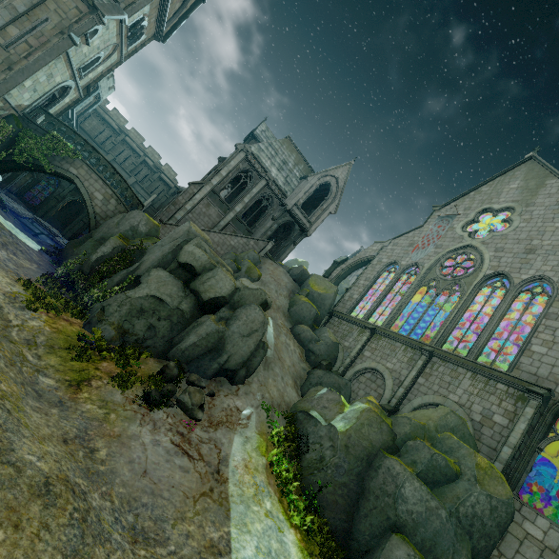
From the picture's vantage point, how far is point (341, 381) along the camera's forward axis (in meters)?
19.2

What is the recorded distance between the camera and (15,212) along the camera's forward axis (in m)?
27.3

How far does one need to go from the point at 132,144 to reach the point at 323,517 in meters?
45.8

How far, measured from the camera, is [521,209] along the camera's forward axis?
23053mm

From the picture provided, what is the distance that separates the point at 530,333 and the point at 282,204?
22652 mm

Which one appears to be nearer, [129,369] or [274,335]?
[129,369]

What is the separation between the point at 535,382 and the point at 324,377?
10.5m

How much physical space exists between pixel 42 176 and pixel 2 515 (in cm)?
3994

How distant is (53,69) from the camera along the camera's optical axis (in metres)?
18.3

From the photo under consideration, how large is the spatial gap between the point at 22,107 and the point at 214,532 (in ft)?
84.3

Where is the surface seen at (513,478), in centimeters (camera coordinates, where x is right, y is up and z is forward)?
(990, -842, 1335)

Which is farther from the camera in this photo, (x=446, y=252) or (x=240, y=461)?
(x=446, y=252)

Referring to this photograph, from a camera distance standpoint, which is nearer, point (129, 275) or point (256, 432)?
point (256, 432)

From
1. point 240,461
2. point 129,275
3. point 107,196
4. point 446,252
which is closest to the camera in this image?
point 240,461

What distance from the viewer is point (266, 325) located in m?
15.7

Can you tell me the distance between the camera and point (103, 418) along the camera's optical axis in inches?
377

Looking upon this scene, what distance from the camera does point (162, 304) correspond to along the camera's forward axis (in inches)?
614

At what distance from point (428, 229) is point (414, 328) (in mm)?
11043

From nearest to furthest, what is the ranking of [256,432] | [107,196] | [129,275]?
[256,432] < [129,275] < [107,196]

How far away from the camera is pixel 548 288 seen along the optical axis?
97.0 ft

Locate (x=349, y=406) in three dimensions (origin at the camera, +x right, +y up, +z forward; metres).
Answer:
(3.55, -6.51, 15.95)

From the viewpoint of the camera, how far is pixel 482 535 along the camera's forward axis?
1100cm

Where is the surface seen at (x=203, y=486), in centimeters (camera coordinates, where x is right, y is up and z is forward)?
(-240, -646, 965)
